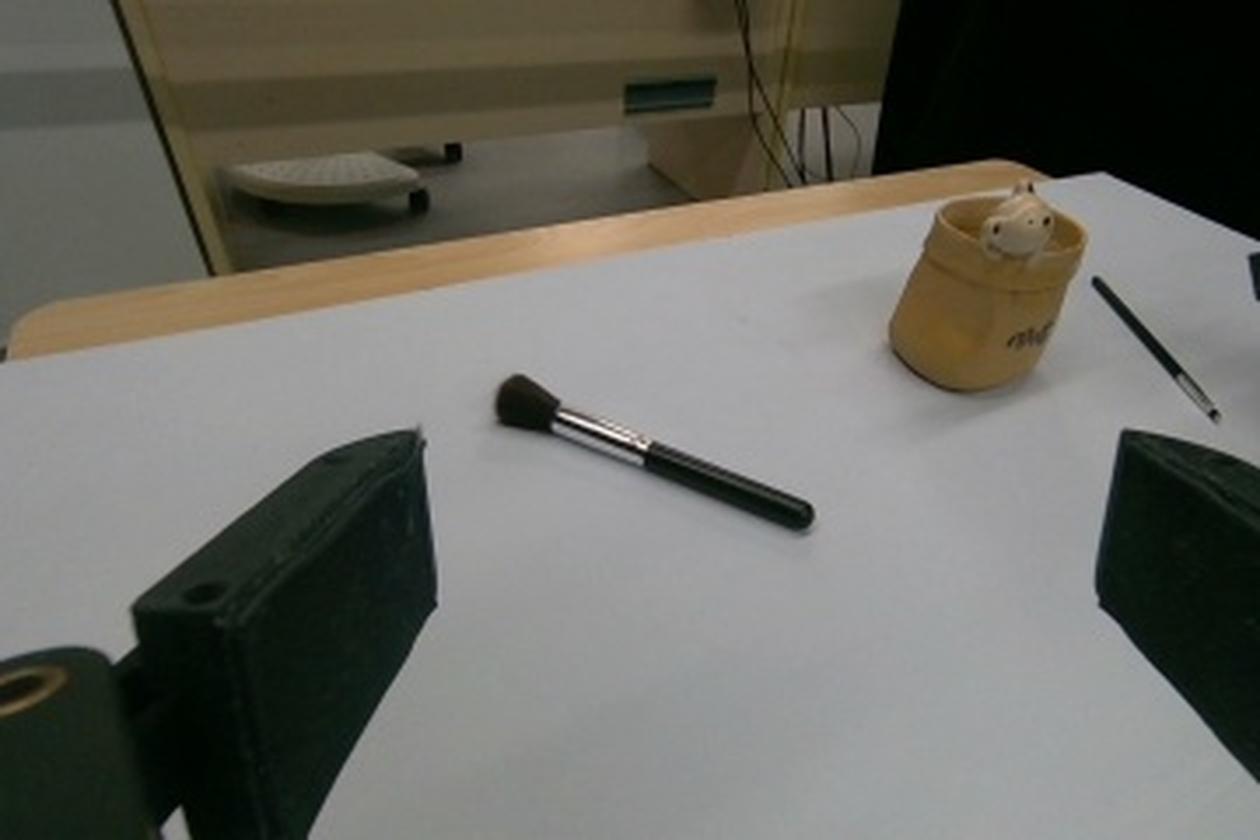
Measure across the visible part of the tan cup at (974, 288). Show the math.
Physical size ~ 7.2 cm
Endpoints: (919, 264), (1054, 322)
Apparent size = sqrt((1054 - 919)**2 + (322 - 264)**2) = 147 px
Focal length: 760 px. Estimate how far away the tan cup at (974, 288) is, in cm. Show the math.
Depth = focal length * physical size / apparent size = 760 * 7.2 / 147 = 37.2 cm
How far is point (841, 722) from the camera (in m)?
0.241
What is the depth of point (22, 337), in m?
0.398
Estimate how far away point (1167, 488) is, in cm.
8.3
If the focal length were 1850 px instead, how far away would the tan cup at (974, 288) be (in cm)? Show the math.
Depth = focal length * physical size / apparent size = 1850 * 7.2 / 147 = 90.6 cm
